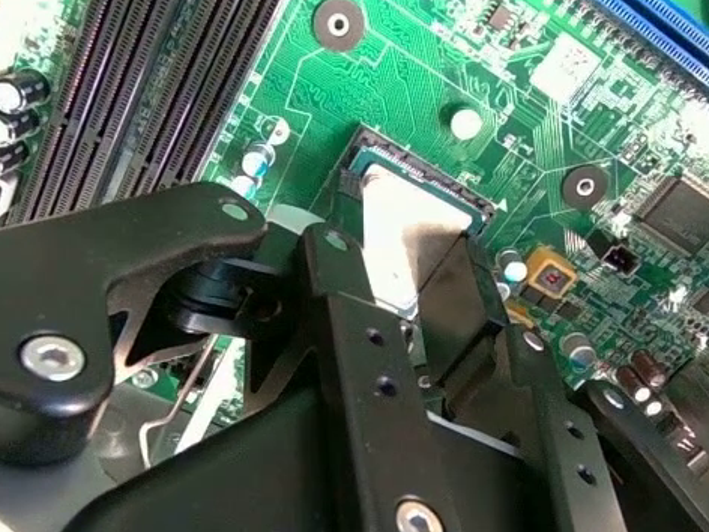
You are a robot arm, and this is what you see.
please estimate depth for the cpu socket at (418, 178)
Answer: Approx. 15.1 centimeters
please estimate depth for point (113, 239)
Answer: Approx. 8.8 centimeters
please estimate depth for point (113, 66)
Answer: Approx. 13.9 centimeters
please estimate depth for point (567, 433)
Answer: Approx. 9.5 centimeters
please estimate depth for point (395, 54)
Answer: Approx. 14.2 centimeters
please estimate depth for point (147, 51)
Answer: Approx. 13.8 centimeters
